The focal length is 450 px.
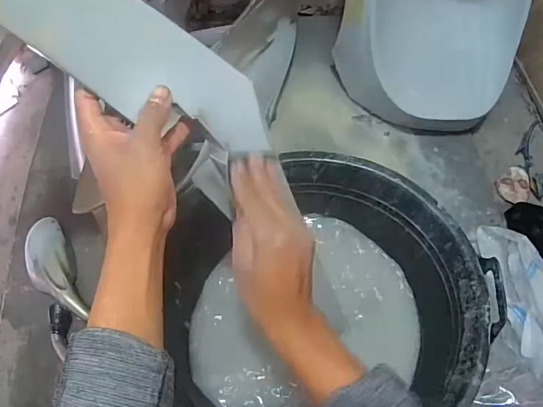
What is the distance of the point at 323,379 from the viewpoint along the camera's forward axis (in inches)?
13.49

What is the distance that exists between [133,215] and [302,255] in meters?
0.14

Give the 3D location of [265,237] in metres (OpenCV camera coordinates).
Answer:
(-0.005, 0.028, 0.364)

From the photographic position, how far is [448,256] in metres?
0.60

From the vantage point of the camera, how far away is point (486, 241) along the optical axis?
0.79 m

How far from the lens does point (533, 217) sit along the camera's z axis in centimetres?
76.9

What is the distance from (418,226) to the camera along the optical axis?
64.6 cm

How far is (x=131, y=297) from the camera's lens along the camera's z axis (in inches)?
11.55

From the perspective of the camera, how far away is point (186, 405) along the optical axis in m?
0.51

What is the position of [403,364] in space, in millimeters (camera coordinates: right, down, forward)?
(202, 241, 623)

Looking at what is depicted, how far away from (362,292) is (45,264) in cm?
53.7

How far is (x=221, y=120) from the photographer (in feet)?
1.28

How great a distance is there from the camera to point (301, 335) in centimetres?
35.4

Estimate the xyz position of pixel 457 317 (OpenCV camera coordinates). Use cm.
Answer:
(26.4, 15.9, 57.7)
